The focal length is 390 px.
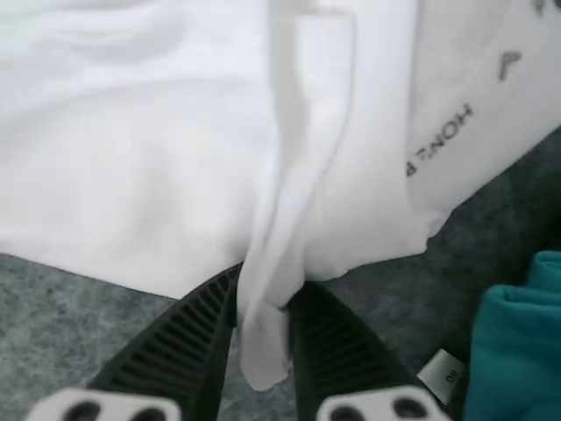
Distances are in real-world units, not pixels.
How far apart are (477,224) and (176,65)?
0.100 meters

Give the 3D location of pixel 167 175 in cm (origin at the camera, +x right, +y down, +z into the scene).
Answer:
(-3.6, -1.0, 11.7)

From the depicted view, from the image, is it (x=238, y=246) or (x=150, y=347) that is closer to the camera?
(x=150, y=347)

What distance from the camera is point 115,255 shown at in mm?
120

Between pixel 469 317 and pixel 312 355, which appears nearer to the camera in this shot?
pixel 312 355

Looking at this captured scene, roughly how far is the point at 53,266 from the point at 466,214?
127 millimetres

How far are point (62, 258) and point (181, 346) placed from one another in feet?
0.176

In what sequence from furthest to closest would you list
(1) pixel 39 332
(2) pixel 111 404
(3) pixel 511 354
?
(1) pixel 39 332 → (3) pixel 511 354 → (2) pixel 111 404

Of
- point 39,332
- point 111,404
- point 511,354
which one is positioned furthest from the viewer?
point 39,332

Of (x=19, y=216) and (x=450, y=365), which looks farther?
(x=450, y=365)

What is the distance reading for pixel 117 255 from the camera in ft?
0.394

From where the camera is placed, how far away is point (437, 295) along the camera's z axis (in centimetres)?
13.1

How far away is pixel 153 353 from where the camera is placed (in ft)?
0.291

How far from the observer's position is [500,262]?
0.127 metres

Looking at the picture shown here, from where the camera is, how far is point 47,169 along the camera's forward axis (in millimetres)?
114

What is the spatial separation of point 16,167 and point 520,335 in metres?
0.147

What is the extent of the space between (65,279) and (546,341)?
5.50 inches

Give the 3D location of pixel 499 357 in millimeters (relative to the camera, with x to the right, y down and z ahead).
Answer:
(60, 41, 112)

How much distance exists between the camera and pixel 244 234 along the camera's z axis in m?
0.121

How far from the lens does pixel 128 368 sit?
8.4cm

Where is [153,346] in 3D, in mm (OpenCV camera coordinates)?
(-31, 31, 91)

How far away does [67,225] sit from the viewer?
11.7cm

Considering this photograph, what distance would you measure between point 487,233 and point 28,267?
0.143m
